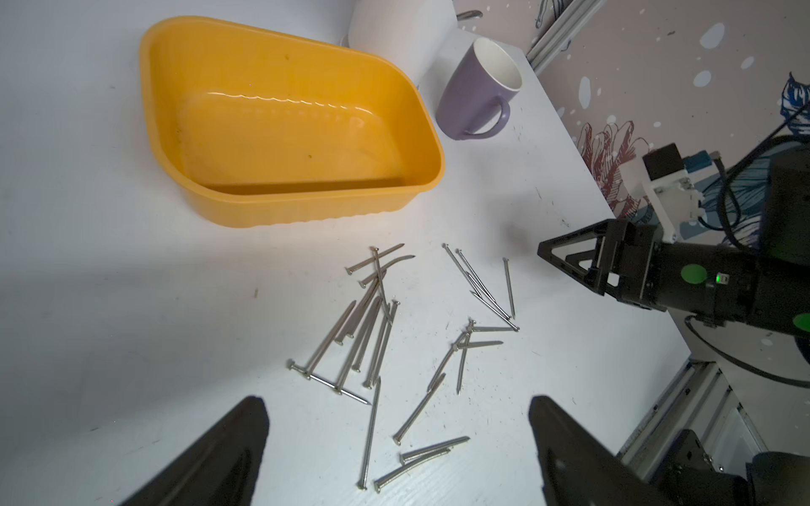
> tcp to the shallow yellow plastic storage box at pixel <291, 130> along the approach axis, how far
259 millimetres
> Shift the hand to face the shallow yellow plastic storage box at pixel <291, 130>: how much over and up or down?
115 millimetres to the left, 55 millimetres up
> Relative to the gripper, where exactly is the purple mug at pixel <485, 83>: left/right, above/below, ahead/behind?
104 millimetres to the right, 99 millimetres up, 332 millimetres forward
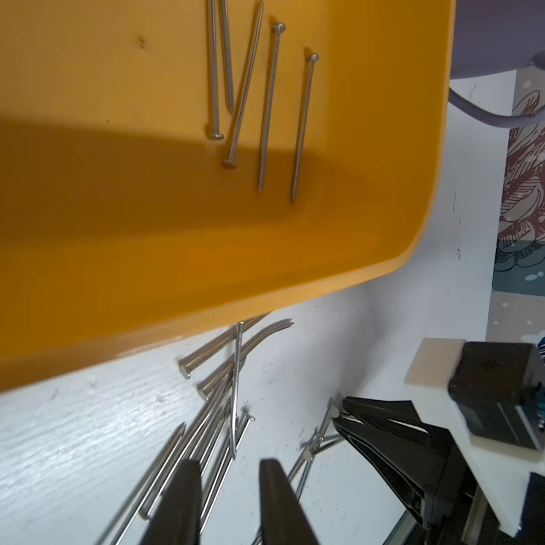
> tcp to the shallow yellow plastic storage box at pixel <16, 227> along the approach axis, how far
37 millimetres
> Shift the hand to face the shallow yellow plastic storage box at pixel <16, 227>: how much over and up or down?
68 millimetres to the left, 57 millimetres up
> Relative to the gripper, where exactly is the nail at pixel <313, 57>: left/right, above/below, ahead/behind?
42 millimetres to the right, 111 millimetres up, 147 millimetres forward
